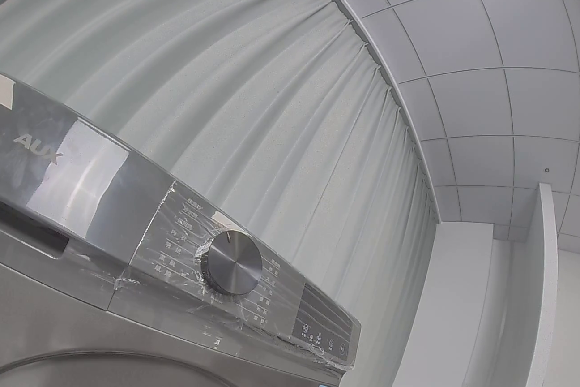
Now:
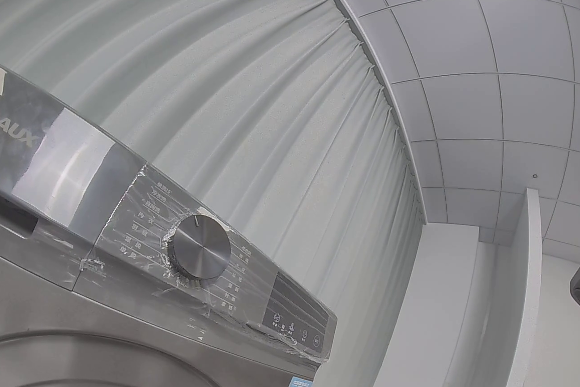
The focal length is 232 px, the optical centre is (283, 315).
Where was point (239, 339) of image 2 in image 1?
[270, 351]
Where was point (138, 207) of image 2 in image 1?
[170, 224]
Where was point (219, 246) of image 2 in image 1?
[251, 261]
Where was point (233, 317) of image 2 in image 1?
[265, 330]
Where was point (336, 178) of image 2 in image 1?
[349, 182]
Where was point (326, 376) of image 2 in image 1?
[347, 381]
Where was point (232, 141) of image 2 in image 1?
[246, 149]
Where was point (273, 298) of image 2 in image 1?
[301, 309]
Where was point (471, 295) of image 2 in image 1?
[488, 294]
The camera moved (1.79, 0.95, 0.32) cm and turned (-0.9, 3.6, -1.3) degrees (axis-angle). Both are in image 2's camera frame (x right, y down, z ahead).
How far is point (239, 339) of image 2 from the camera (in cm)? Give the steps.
In image 1: (270, 351)
Lens distortion: small
Corrected for the turn = (270, 351) rotated by (0.9, -3.6, 1.3) degrees = (255, 347)
Disparity in x = 255 - 239 = 16 px
Pixels from centre = 255 - 283 = -28 px
Depth = (focal length × move right - pixels from centre × move ahead) / disparity = (232 × 1.79 - (-28) × 0.32) / 16 = (415.28 - (-8.96)) / 16 = 424.24 / 16 = 26.5 cm
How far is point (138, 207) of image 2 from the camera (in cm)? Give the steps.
In image 1: (170, 224)
Lens distortion: too large to triangulate
Depth ≈ 16.1 cm
